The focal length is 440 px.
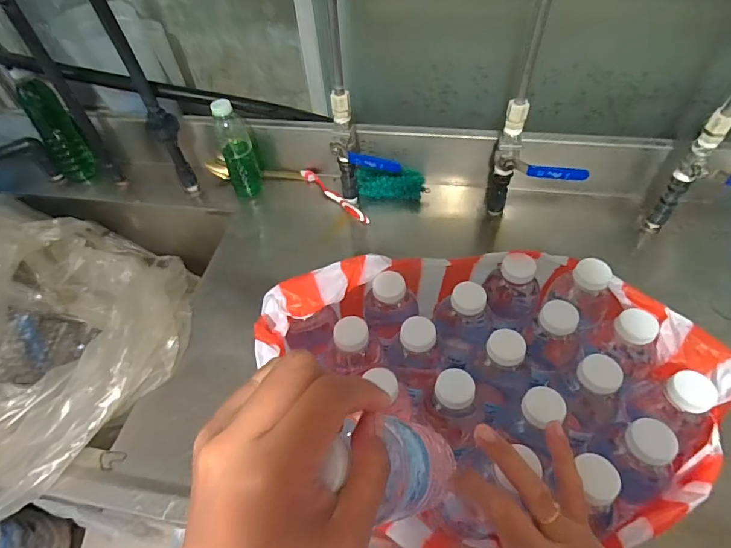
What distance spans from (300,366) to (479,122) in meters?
0.747

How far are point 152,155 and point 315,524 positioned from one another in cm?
92.1

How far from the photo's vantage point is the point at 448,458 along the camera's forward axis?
356 millimetres

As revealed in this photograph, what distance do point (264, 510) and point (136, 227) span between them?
88.2 centimetres

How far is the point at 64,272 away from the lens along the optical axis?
76.7 cm

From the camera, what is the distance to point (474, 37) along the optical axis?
70.4 cm

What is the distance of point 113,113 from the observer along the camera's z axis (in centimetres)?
85.2

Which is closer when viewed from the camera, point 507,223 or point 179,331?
point 179,331

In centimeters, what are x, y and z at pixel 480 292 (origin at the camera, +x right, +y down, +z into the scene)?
(10.6, 1.7, 40.5)

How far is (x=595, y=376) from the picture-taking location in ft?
1.152

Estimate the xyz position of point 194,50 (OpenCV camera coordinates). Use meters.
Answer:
(-0.327, -0.427, 0.836)

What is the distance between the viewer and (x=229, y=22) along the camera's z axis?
2.590 feet

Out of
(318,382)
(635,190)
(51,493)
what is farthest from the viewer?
(635,190)

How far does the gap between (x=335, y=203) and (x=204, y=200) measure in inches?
10.70

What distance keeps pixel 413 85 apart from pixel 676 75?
0.421 metres

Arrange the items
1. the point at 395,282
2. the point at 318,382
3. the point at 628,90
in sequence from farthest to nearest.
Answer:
the point at 628,90 → the point at 395,282 → the point at 318,382

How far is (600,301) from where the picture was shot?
0.426 meters

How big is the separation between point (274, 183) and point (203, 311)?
29.4cm

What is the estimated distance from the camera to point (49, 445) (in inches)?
20.34

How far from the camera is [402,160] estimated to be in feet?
2.584

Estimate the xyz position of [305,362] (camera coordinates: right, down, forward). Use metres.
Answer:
(-0.025, 0.037, 0.181)

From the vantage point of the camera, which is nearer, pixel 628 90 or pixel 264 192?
pixel 628 90
